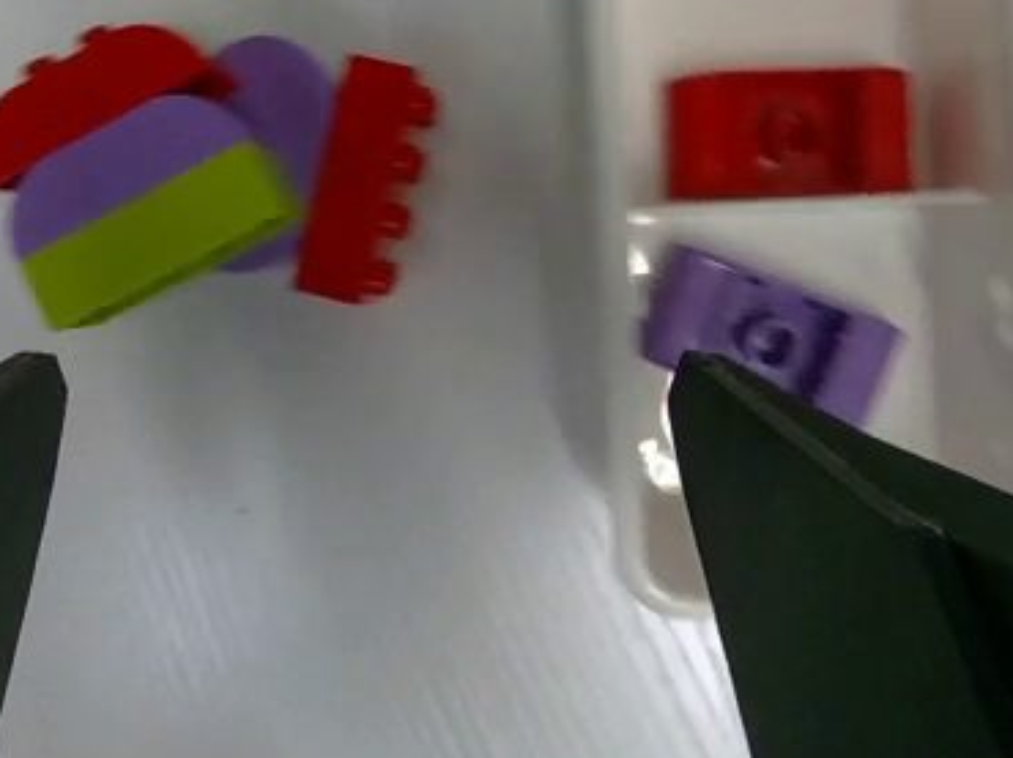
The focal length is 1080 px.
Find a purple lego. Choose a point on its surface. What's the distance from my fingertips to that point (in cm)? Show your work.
Where the fingertips would meet: pixel (363, 389), depth ~ 14.9 cm
Purple lego: pixel (822, 348), depth ~ 26.6 cm
Ahead = object depth - fingertip depth = 26.6 - 14.9 = 11.7 cm
Right of the fingertips ~ 11.1 cm
Down from the fingertips ~ 0.7 cm
Straight-line distance = sqrt(ahead**2 + right**2 + down**2) = sqrt(11.7**2 + 11.1**2 + 0.7**2) = 16.1 cm
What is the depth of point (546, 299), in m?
0.30
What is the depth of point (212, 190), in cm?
25.1
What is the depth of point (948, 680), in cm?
7.7
